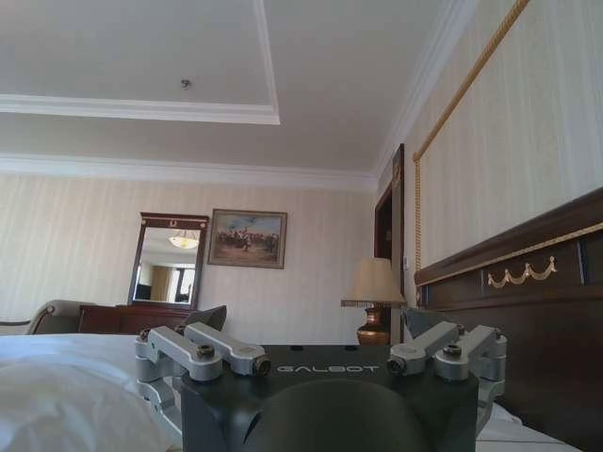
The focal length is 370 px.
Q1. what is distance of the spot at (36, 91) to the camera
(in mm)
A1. Roughly 3100 millimeters from the viewpoint.

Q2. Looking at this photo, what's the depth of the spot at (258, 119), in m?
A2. 3.124 meters.

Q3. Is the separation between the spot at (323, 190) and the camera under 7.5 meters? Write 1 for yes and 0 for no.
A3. 1

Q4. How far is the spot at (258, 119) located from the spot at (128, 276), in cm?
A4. Somewhere around 213.6 centimeters.

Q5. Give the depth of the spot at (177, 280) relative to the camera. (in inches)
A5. Depth: 148.2 inches.

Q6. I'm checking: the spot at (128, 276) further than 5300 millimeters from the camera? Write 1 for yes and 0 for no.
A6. 0

